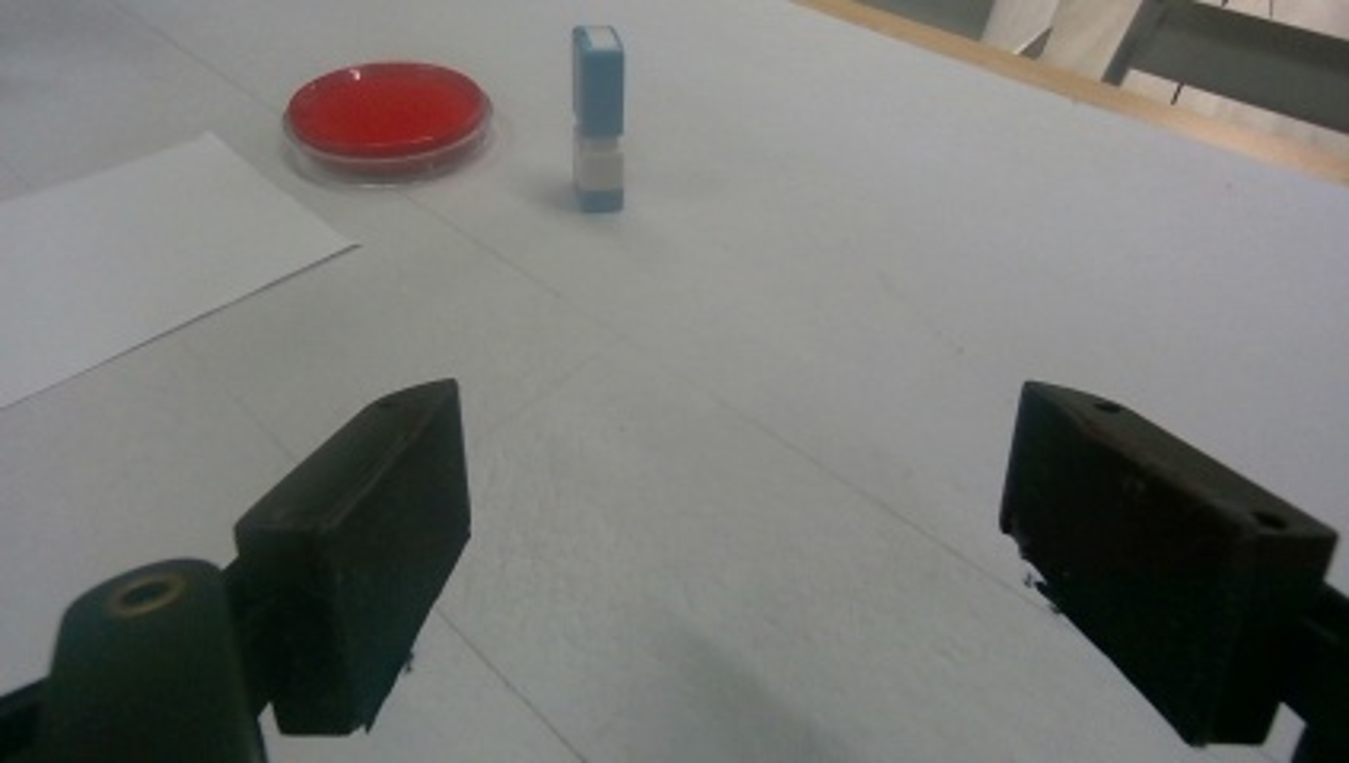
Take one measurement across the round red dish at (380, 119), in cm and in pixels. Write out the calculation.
True span ≈ 7.6 cm
Opposite edges: (287, 119), (488, 119)
Span in the image = 488 - 287 = 201 px
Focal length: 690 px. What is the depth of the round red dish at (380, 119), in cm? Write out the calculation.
Depth = focal length · true span / span in the image = 690 · 7.6 / 201 = 26.1 cm
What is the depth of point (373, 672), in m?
0.069
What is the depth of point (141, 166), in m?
0.262
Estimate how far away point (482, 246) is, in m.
0.241
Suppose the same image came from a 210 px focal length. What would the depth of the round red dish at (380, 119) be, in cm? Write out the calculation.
Depth = focal length · true span / span in the image = 210 · 7.6 / 201 = 7.9 cm
